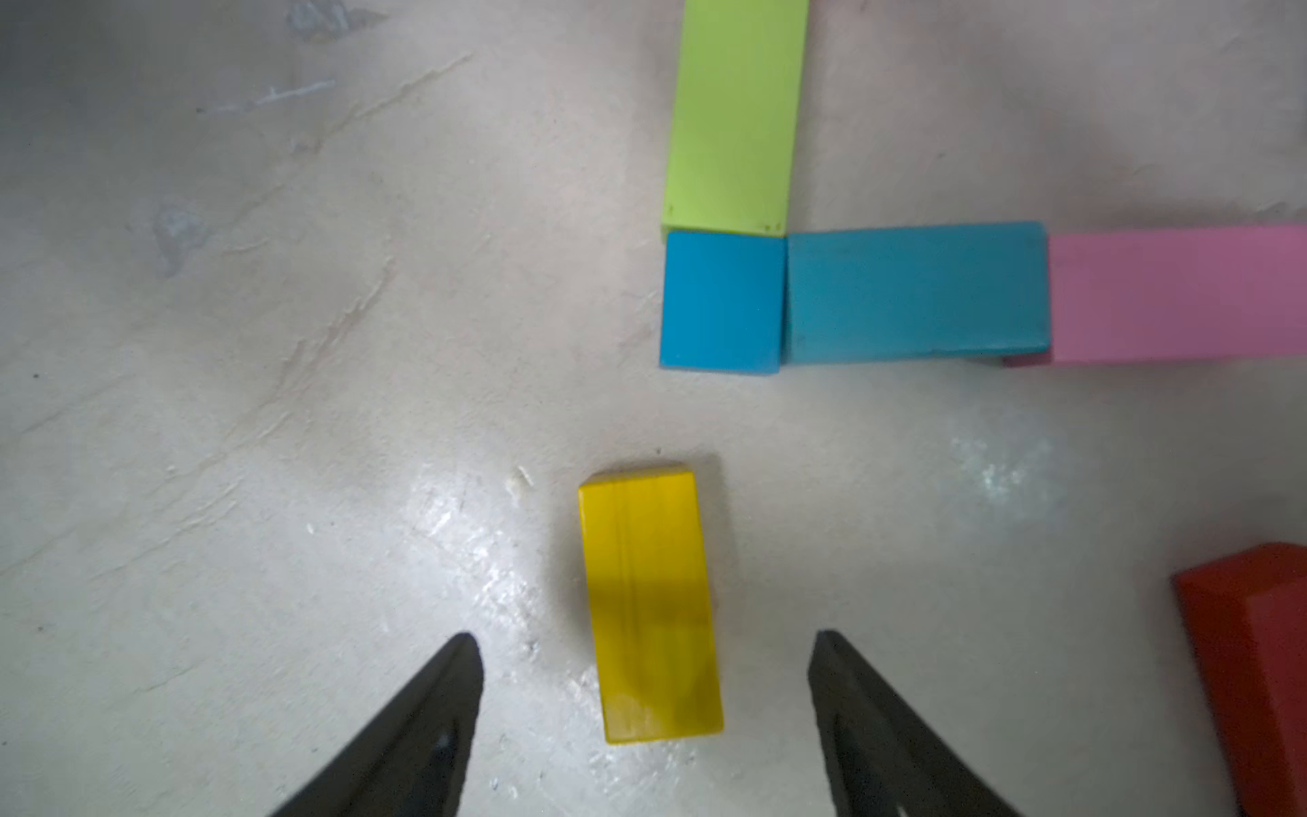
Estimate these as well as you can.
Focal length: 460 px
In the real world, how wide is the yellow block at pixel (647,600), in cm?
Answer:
Close to 3.0 centimetres.
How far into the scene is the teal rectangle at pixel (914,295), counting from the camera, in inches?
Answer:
Around 4.3 inches.
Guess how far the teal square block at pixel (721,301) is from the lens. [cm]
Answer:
I'd estimate 11.1 centimetres.
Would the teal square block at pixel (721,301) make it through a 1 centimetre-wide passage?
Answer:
no
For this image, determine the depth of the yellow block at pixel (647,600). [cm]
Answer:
That's 11.3 centimetres.
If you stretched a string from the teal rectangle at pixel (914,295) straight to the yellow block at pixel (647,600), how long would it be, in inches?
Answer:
The distance is about 3.7 inches.
